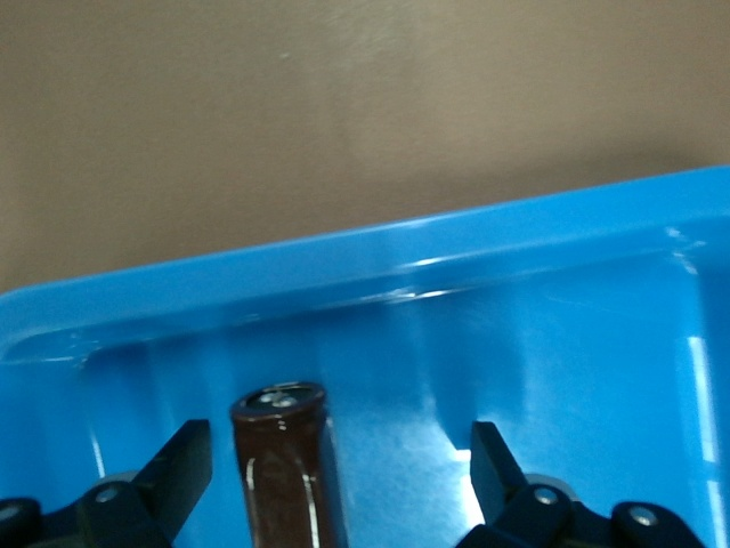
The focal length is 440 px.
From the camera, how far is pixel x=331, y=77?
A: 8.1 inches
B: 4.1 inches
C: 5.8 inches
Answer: C: 5.8 inches
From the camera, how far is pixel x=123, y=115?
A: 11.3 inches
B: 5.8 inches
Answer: B: 5.8 inches
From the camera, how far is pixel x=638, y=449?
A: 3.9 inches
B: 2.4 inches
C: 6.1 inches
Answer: C: 6.1 inches
